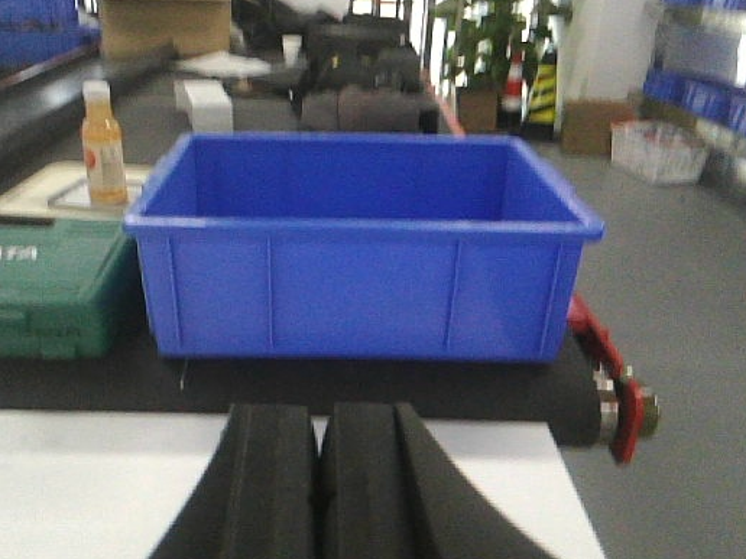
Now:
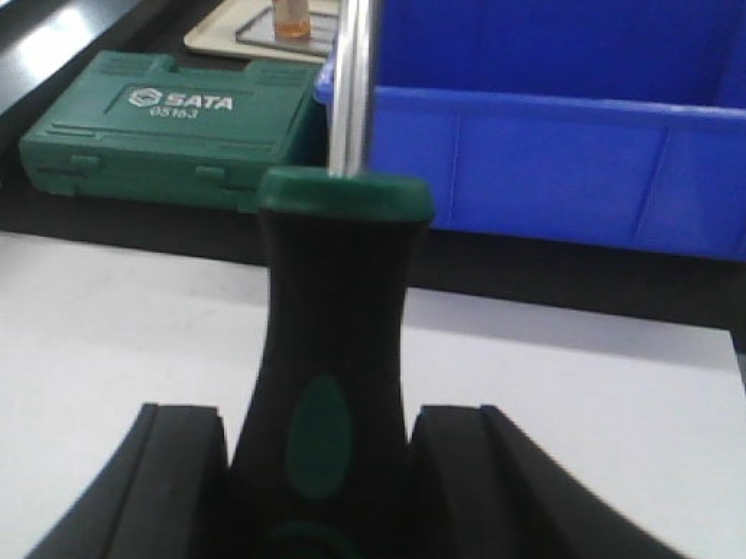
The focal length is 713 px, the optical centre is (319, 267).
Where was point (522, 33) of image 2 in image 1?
[325, 186]
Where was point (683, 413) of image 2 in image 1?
[516, 513]
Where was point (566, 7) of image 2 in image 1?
[360, 162]
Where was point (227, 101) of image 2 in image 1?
[31, 251]
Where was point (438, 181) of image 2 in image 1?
[256, 308]
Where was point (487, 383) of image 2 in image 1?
hidden
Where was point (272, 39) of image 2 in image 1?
[87, 204]
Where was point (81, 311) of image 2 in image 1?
out of view
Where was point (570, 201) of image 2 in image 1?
[383, 318]
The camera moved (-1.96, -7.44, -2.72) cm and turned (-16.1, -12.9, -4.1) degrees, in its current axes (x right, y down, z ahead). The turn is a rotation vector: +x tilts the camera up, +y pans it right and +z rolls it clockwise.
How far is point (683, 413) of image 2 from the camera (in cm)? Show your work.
Match in image 1: (516, 513)
Lens distortion: small
With the camera's turn undone = (516, 513) rotated by (16.1, 12.9, 4.1) degrees = (674, 334)
Disparity in y = 334 − 413 = -79 px
Pixels from centre = 334 − 267 = 67 px
Depth = (focal length × move down − pixels from centre × move ahead) / disparity = (713 × (-7.44) − 67 × (-2.72)) / (-79) = (-5304.72 − (-182.24)) / (-79) = -5122.48 / (-79) = 64.8 cm
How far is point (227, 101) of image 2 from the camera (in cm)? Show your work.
Match in image 1: (31, 251)
Lens distortion: small
With the camera's turn undone = (31, 251) rotated by (16.1, 12.9, 4.1) degrees = (205, 36)
Disparity in y = 36 − 101 = -65 px
Pixels from centre = 36 − 267 = -231 px
Depth = (focal length × move down − pixels from centre × move ahead) / disparity = (713 × (-7.44) − (-231) × (-2.72)) / (-65) = (-5304.72 − 628.32) / (-65) = -5933.04 / (-65) = 91.3 cm
